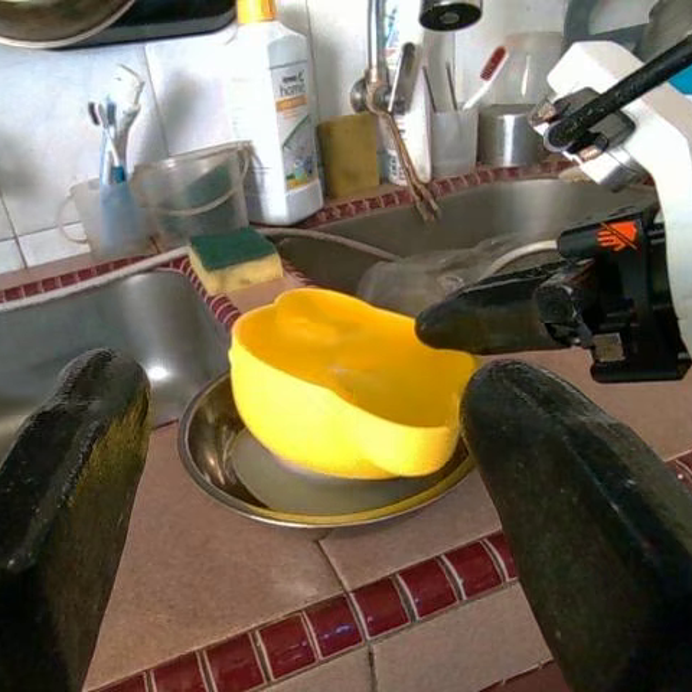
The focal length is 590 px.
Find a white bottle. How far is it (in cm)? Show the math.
Position in the image: (268, 71)
Edge pixels: (230, 115), (311, 108)
Span in pixels = √((311 - 230)² + (115 - 108)²) = 81 px
Physical span ≈ 8.5 cm
Depth = focal length × physical span / span in pixels = 590 × 8.5 / 81 = 61.9 cm
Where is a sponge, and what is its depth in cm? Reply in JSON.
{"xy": [234, 260], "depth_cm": 50.0}
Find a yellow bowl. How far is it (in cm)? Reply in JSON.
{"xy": [333, 410], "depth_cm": 20.6}
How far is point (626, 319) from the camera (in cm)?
19.3
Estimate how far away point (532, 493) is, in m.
0.08
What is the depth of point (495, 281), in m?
0.23
